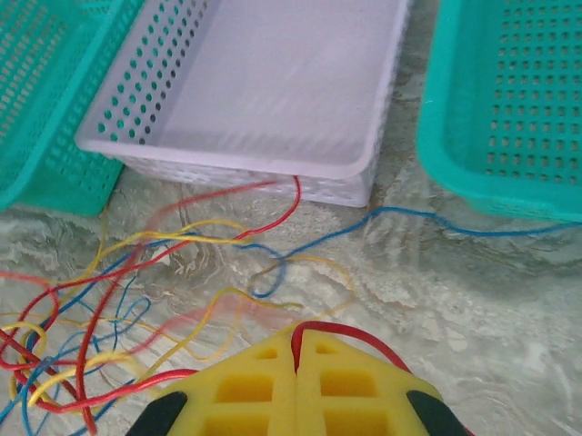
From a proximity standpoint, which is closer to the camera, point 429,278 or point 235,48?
point 429,278

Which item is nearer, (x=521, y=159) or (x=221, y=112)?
(x=521, y=159)

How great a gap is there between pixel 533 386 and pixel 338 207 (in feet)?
0.584

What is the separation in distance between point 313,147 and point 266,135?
0.166ft

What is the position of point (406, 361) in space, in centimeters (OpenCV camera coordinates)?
(7.9, 9.9, 24.2)

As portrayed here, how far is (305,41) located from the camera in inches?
14.82

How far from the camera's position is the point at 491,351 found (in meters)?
0.231

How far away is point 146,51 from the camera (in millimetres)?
351

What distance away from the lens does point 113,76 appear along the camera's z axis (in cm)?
32.2

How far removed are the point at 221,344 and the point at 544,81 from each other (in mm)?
336

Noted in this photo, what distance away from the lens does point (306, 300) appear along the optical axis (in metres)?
0.278

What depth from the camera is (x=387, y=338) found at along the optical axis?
0.251 meters

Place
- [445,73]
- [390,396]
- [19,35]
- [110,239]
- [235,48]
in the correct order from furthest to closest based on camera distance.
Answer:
[19,35] → [235,48] → [110,239] → [445,73] → [390,396]

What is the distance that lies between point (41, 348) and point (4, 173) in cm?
26.5

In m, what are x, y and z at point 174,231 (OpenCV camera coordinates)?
(-0.112, 0.012, 0.338)

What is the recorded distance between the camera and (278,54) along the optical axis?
0.380 m

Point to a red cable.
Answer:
[350, 329]

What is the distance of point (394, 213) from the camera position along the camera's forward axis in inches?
11.17
